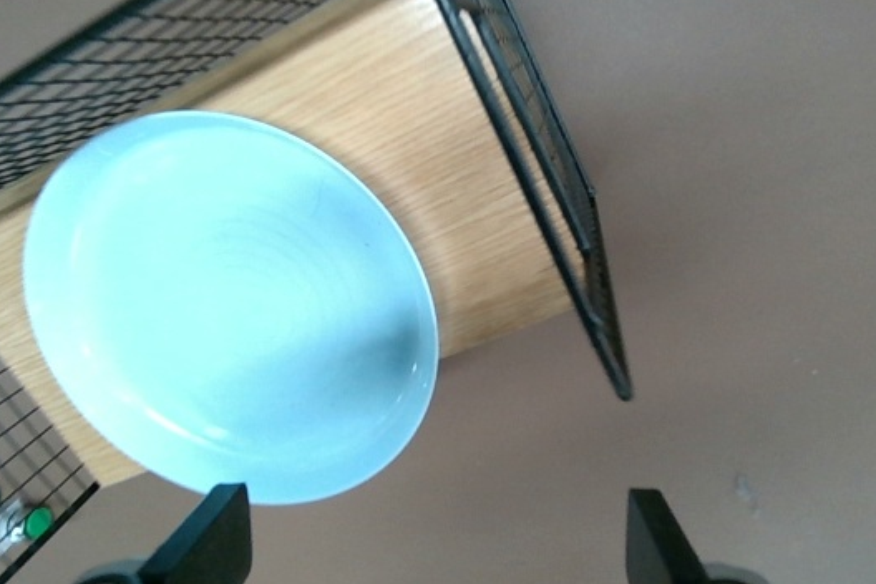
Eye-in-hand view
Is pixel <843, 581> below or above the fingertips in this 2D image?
below
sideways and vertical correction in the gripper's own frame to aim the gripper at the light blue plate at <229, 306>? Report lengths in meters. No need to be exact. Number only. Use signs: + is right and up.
-0.11, 0.03
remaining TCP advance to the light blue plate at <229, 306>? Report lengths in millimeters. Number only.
134
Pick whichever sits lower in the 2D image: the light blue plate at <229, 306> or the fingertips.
the fingertips
